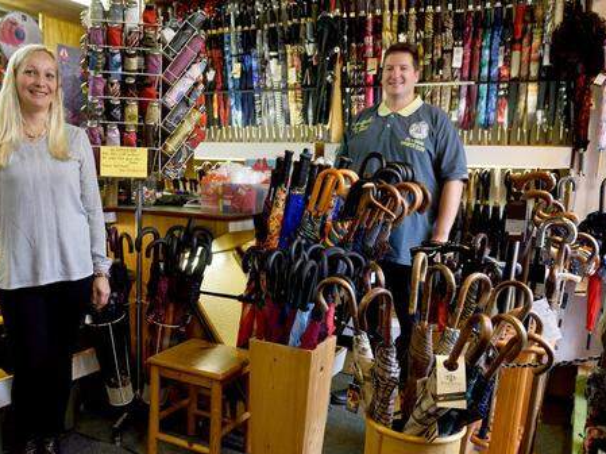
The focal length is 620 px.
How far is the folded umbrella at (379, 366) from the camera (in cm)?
171.2
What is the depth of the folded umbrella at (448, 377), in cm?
157.1
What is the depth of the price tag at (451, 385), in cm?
150.1
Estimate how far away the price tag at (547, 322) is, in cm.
206.8
